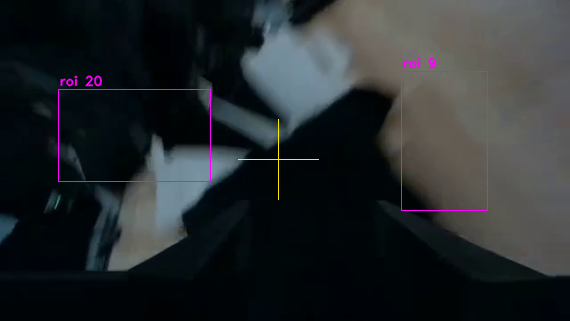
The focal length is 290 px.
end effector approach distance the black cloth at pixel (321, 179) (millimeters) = 165
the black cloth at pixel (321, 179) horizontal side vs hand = right
